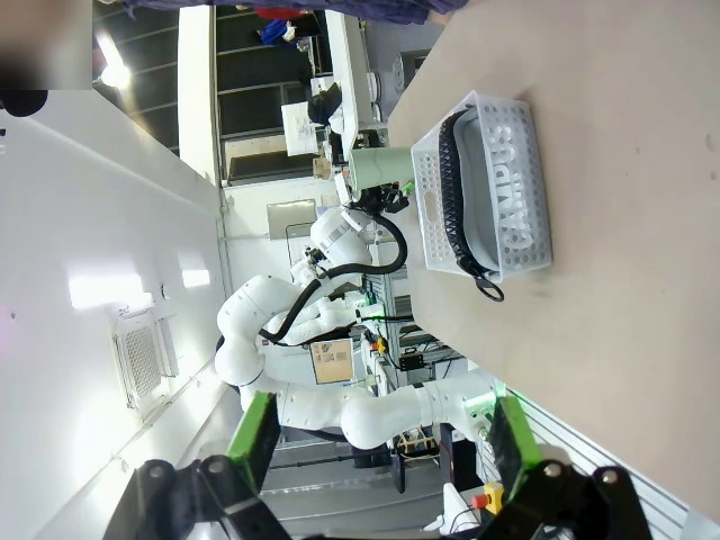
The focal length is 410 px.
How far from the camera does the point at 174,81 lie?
4.474 meters

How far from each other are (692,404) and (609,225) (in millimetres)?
188

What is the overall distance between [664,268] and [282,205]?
5.373m

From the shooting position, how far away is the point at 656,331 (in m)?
0.300

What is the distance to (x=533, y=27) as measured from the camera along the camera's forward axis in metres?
0.361

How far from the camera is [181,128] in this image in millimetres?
4662

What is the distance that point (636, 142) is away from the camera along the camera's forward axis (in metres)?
0.271

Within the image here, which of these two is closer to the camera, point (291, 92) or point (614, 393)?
point (614, 393)

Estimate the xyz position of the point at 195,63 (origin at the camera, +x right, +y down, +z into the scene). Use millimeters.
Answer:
(-2012, -2803, 4454)

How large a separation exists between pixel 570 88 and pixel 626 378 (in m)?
0.302

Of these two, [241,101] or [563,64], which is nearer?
[563,64]

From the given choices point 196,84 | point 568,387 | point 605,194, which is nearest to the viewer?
point 605,194

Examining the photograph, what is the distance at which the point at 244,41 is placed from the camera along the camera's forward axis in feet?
15.346

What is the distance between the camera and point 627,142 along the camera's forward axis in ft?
0.930

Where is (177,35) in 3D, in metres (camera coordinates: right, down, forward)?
(-2.283, -3.219, 4.306)

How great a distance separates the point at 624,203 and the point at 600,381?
0.211m

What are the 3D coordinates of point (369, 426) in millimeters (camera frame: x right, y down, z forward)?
(37, 319, 872)

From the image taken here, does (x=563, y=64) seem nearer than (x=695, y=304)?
No

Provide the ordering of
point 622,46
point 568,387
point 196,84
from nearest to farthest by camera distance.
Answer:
point 622,46 < point 568,387 < point 196,84

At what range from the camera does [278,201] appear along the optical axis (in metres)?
5.398

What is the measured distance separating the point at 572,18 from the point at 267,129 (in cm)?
526.9

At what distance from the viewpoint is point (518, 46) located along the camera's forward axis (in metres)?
0.411

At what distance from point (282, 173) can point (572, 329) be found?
5.240 meters
